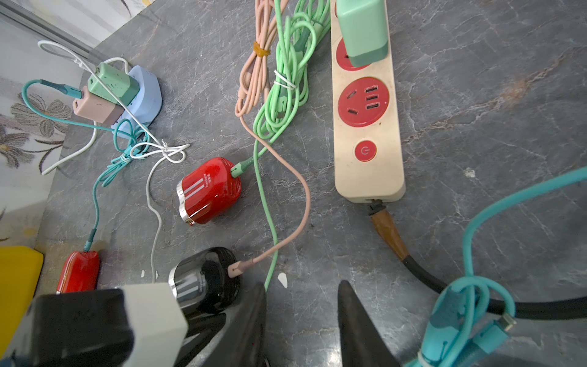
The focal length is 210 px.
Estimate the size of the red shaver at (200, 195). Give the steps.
Physical size ≈ 6.6 cm
Endpoints: (179, 209), (232, 176)
Size in the image = √((232 - 179)² + (209 - 176)²) = 62 px
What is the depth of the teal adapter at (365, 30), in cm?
13.1
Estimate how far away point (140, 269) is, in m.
0.282
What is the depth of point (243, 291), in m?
0.201
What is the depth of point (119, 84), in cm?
29.9
